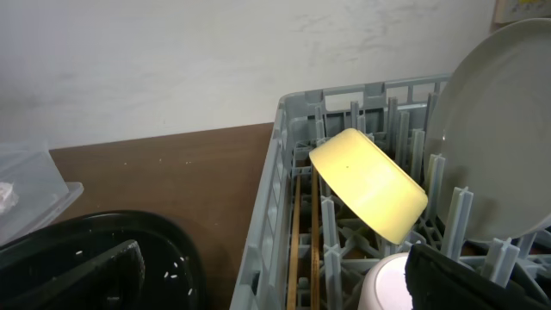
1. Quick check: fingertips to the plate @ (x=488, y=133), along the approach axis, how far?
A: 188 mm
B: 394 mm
A
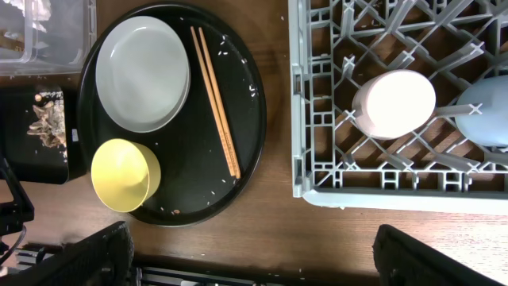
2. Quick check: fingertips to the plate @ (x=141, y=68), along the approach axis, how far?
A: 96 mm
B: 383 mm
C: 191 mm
B
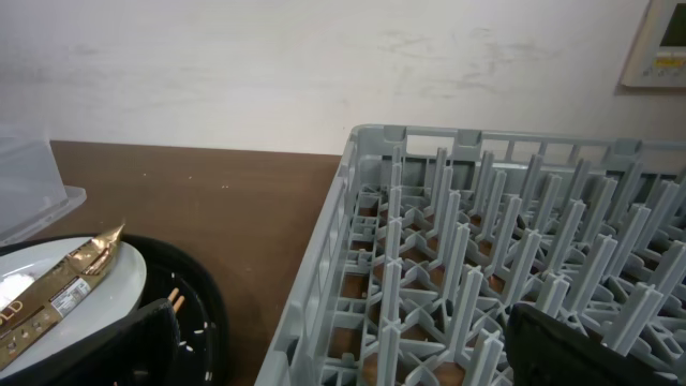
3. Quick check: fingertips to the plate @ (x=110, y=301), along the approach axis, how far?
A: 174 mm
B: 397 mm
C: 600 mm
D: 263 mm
A
